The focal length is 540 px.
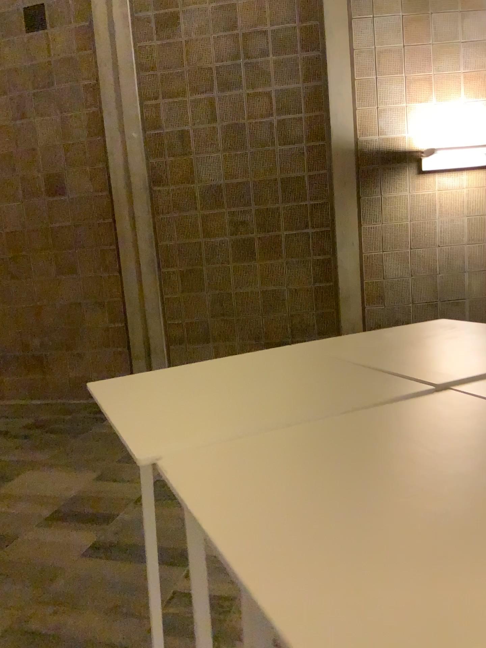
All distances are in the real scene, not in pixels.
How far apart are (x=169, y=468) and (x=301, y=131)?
4.49m

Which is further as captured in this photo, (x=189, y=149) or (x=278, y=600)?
(x=189, y=149)

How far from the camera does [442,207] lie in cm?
493

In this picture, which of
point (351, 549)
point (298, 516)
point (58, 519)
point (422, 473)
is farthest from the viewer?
point (58, 519)

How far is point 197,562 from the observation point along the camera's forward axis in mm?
1174

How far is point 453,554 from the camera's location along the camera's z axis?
53 cm

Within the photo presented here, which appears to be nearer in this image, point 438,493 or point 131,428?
point 438,493

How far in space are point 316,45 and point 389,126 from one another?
3.16 feet

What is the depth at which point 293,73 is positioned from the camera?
188 inches

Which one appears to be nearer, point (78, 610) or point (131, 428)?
point (131, 428)

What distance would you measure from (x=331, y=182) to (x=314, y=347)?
11.9 feet

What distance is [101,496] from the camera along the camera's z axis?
3.35 meters

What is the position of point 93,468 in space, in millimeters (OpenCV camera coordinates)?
(-1043, 1065, 3783)

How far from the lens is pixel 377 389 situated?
108cm

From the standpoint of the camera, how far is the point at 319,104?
4.77 m

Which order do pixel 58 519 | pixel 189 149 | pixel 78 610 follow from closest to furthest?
pixel 78 610 → pixel 58 519 → pixel 189 149

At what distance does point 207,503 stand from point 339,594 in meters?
0.23

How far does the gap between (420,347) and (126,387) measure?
30.1 inches

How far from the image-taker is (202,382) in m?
1.28

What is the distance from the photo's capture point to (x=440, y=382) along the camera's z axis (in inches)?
43.1

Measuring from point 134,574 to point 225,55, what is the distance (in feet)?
13.9

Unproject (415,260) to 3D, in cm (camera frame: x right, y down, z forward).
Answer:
(160, -52, 498)

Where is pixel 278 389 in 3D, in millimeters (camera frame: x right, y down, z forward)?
(78, 155, 1144)
